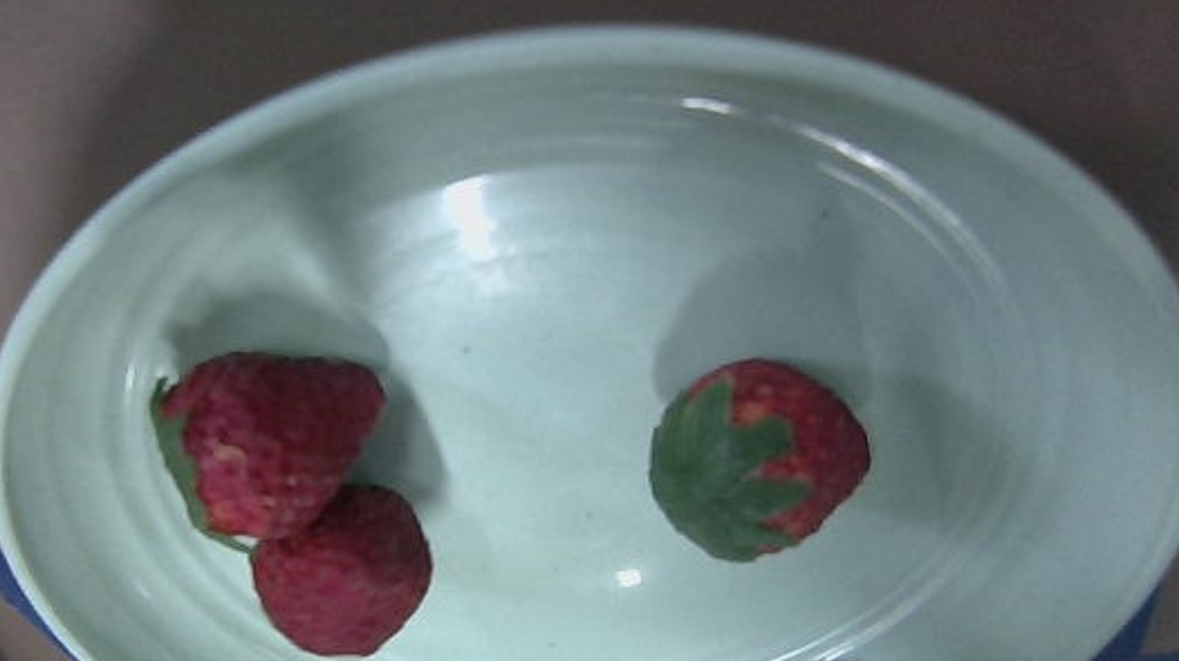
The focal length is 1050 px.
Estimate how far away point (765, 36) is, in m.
0.136
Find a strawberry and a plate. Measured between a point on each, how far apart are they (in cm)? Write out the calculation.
Strawberry: pixel (760, 451), depth ~ 15.5 cm
Plate: pixel (545, 222), depth ~ 15.1 cm
Difference in the image plane ~ 4.6 cm
Depth difference = 15.5 - 15.1 = 0.4 cm
Straight-line distance = sqrt(difference in the image plane**2 + depth difference**2) = sqrt(4.6**2 + 0.4**2) = 4.6 cm
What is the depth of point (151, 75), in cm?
14.3
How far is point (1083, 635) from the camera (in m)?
0.193
